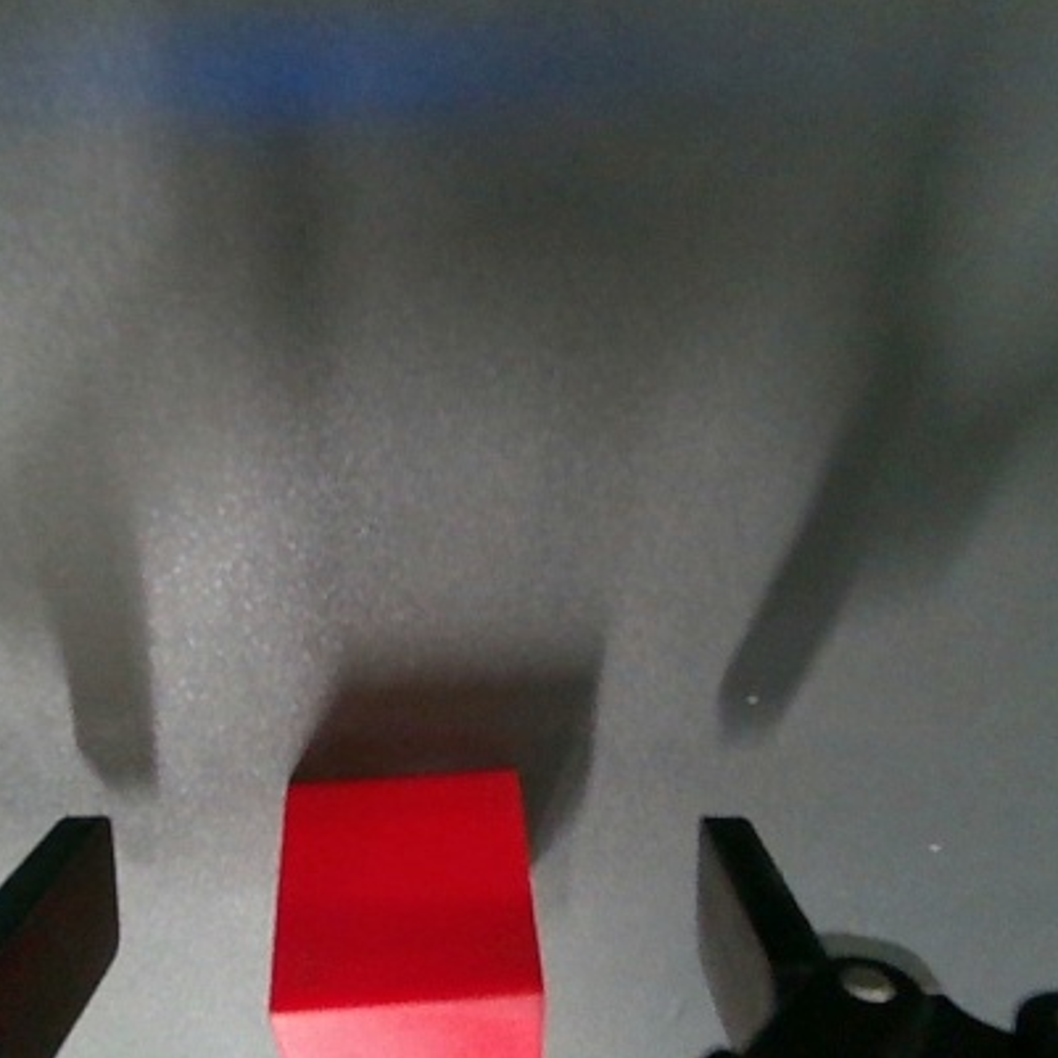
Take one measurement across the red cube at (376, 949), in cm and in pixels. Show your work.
Real size ≈ 3.5 cm
Endpoints: (273, 957), (536, 937)
Size in pixels = √((536 - 273)² + (957 - 937)²) = 264 px
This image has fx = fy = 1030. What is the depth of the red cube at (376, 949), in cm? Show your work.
Distance from the camera = focal length · real size / size in pixels = 1030 · 3.5 / 264 = 13.7 cm
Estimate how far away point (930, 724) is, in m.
0.158
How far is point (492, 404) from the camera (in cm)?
12.2
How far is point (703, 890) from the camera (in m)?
0.144
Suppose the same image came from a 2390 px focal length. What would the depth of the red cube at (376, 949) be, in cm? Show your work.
Distance from the camera = focal length · real size / size in pixels = 2390 · 3.5 / 264 = 31.7 cm
